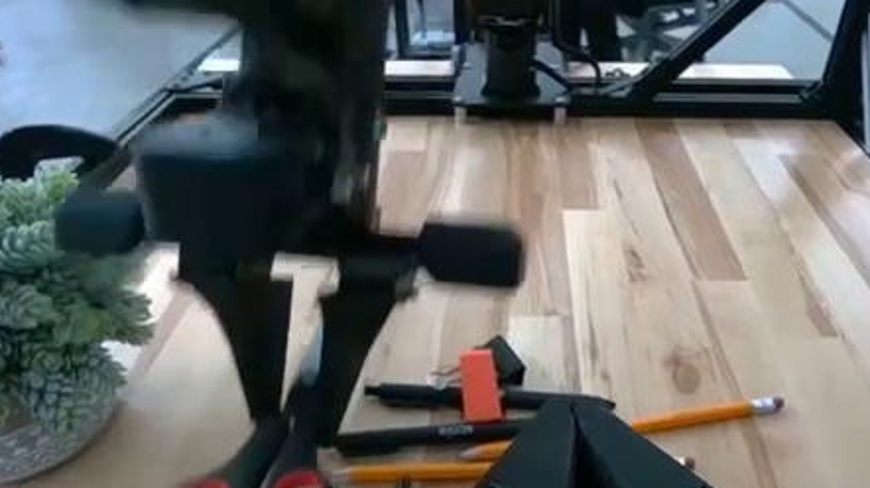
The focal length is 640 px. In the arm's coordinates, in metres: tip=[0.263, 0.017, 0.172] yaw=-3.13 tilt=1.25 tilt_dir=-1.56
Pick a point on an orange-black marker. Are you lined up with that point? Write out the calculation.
Orange-black marker: pixel (479, 384)
Going straight down, the gripper lands: below the picture
Error right in the picture ≈ -0.037 m
Error up in the picture ≈ 0.191 m
Picture right, in the arm's axes = (cos(yaw), sin(yaw)) = (cos(-3.13), sin(-3.13)) = (-1.000, -0.012)
Picture up, in the arm's axes = (-sin(yaw), cos(yaw)) = (0.012, -1.000)
Move = error right × picture right + error up × picture up = -0.037 × (-1.000, -0.012) + 0.191 × (0.012, -1.000) = (0.039, -0.191) m
New position = tip + move = (0.263, 0.017) + (0.039, -0.191) = (0.302, -0.174) m
Length of the move = √(0.039² + (-0.191)²) = 0.195 m
Lined up (within 0.02 m)? 0.195 ≥ 0.02, so no
